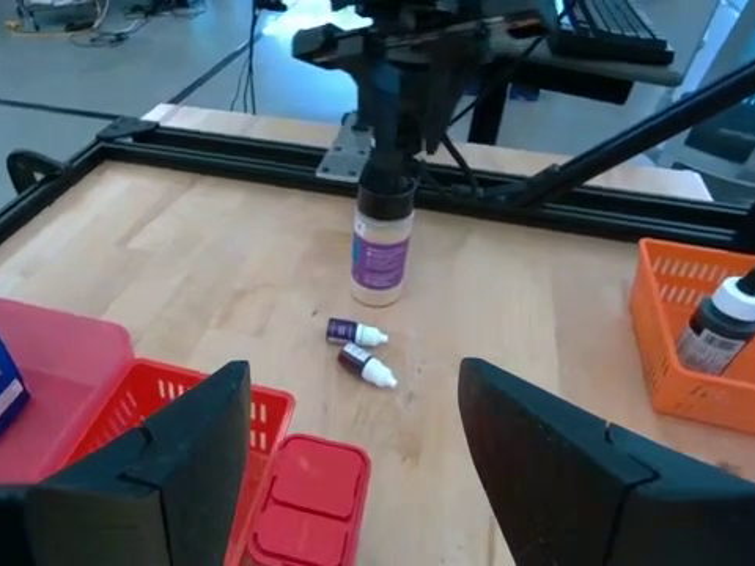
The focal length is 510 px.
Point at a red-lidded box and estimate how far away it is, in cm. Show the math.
Location: (312, 496)
Edges: (260, 496), (362, 515)
Apparent size = sqrt((362 - 260)^2 + (515 - 496)^2) = 104 px
Physical size ≈ 4.8 cm
Depth = focal length * physical size / apparent size = 510 * 4.8 / 104 = 23.5 cm
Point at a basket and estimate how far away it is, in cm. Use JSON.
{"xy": [746, 400], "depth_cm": 32.7}
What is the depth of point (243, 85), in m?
3.02
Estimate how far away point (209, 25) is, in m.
3.96
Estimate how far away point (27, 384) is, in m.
0.38
